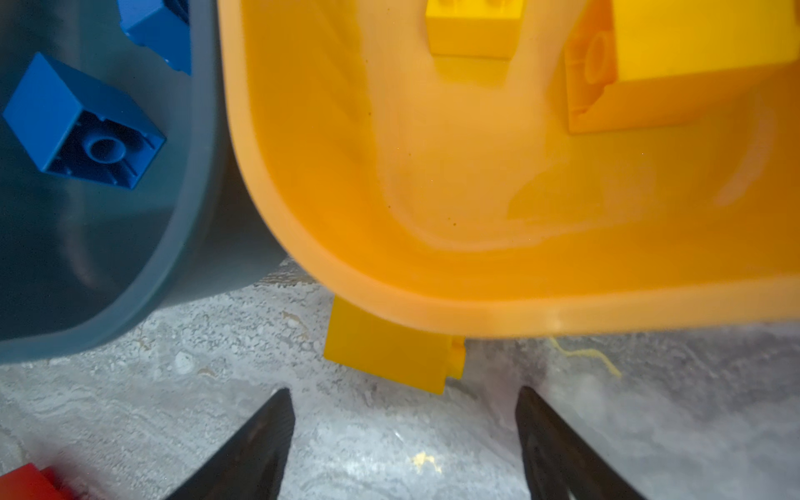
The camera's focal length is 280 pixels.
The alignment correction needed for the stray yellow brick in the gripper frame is 0 cm to the left and 2 cm up.
